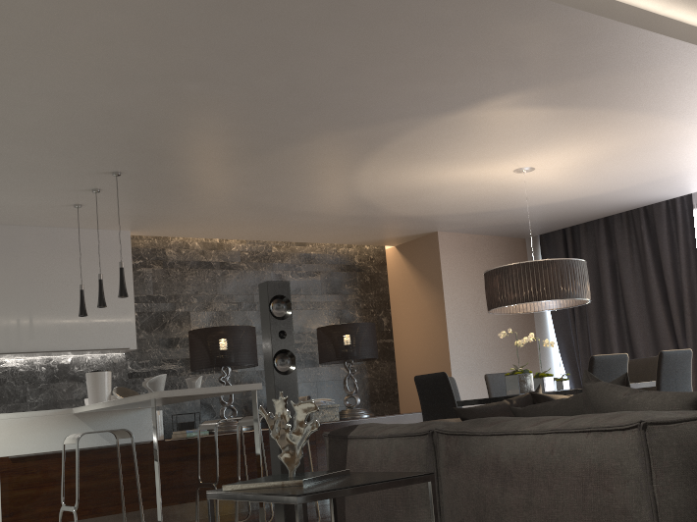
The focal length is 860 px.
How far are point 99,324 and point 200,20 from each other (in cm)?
423

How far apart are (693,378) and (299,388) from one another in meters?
3.92

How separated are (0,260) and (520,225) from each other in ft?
15.6

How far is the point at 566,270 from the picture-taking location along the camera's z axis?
6.18 meters

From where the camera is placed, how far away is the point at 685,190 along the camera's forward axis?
25.6 feet

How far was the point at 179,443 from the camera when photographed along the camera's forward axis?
24.1 ft

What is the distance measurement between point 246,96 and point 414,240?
4.57 metres

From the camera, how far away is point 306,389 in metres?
8.82

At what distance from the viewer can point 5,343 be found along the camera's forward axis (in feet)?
23.5

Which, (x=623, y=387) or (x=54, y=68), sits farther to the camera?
(x=54, y=68)

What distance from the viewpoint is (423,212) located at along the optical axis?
7.93 metres

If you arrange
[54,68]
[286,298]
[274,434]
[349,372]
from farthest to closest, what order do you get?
[349,372], [54,68], [286,298], [274,434]

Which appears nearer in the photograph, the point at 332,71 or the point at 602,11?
the point at 602,11

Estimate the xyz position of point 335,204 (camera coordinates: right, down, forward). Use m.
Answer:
(-0.10, -0.47, 7.40)

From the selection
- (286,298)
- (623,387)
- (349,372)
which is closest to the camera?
(623,387)

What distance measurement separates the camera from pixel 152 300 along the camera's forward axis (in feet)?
26.9

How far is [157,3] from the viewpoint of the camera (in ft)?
12.3

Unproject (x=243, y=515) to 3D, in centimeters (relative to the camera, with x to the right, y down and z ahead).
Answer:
(-86, 211, 725)

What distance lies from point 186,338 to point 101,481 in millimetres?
1696

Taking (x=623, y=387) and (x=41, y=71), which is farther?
(x=41, y=71)

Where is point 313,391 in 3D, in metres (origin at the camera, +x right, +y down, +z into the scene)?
(-0.35, 1.33, 8.85)

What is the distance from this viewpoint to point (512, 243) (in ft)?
31.1

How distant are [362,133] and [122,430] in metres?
2.48
